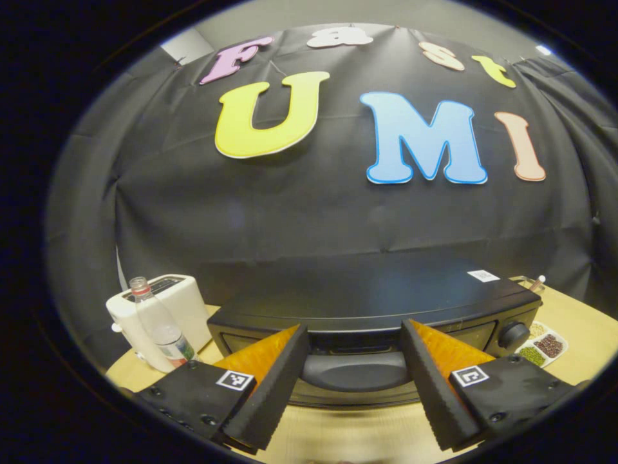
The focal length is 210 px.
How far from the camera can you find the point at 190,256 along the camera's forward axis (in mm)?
546

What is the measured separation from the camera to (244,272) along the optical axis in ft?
1.74

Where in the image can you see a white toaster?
(177,305)

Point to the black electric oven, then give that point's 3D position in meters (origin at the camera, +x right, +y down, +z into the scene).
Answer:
(374,303), at (0.061, 0.079, 0.181)

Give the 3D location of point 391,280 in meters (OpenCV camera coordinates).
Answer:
(0.101, 0.068, 0.234)

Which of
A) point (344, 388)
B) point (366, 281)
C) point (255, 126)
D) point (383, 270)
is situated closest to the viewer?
point (344, 388)

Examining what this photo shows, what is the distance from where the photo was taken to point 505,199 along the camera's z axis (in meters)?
0.38

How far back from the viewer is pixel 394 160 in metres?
0.44

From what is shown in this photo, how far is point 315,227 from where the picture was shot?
0.49 meters

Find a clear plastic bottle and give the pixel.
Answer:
(158, 325)

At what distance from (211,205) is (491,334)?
62.5cm

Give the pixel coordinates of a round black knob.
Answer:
[513, 334]

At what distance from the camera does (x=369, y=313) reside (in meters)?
0.16

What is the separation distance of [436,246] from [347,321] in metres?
0.39

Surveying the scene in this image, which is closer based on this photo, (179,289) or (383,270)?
(383,270)

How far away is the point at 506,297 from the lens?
0.12 meters

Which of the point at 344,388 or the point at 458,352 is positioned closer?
the point at 458,352

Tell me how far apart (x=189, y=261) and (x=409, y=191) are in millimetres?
652

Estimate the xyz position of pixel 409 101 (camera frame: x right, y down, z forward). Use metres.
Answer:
(0.259, -0.426, 0.420)

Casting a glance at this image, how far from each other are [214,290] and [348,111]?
26.95 inches

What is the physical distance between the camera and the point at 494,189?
0.39 m
